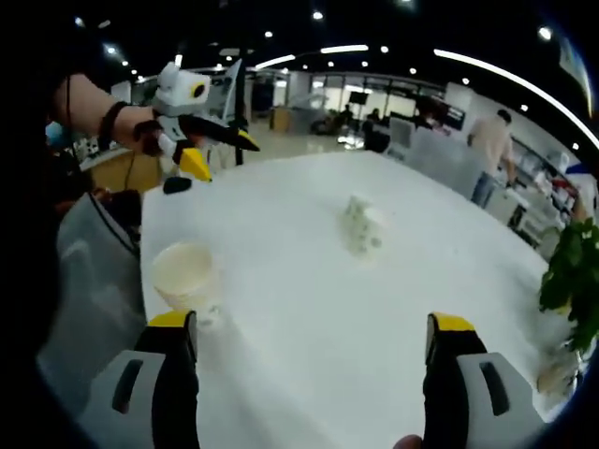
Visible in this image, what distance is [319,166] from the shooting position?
0.76m

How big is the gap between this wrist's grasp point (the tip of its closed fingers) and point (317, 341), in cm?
13.0

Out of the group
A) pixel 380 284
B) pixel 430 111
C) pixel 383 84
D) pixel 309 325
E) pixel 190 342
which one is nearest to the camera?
pixel 190 342

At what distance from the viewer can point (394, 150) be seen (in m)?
2.03

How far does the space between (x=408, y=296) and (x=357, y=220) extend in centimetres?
16.5

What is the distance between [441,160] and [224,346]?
1188mm

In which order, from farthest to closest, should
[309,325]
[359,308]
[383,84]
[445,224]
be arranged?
[383,84] → [445,224] → [359,308] → [309,325]

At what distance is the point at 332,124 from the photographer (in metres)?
5.03

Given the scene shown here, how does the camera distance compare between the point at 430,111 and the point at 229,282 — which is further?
the point at 430,111

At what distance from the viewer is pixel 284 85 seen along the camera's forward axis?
4.75 metres

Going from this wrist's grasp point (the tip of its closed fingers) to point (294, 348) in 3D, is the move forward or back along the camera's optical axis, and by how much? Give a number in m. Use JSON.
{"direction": "forward", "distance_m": 0.084}

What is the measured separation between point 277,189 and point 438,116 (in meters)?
2.81

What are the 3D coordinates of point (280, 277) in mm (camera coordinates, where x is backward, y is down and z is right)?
(-303, 78, -45)

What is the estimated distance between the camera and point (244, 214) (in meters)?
0.43

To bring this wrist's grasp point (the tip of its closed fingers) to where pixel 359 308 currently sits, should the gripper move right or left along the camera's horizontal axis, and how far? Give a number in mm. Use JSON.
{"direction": "right", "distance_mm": 64}

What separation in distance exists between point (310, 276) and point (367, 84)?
588.6 centimetres

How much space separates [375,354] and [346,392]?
65 mm

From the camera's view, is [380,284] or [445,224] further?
[445,224]

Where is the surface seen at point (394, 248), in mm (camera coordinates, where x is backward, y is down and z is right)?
(-395, 44, 182)

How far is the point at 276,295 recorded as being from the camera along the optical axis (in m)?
0.28

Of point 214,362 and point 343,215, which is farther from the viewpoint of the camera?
point 343,215

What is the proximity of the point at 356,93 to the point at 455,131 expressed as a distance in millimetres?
2811

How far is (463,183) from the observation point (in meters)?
0.79

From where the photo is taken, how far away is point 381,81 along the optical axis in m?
4.08

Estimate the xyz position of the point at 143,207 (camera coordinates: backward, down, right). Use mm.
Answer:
(-416, -58, -466)

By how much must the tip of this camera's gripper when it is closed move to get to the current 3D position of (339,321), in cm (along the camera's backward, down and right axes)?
(-12.3, 7.3, 3.0)

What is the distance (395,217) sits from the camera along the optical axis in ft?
1.65
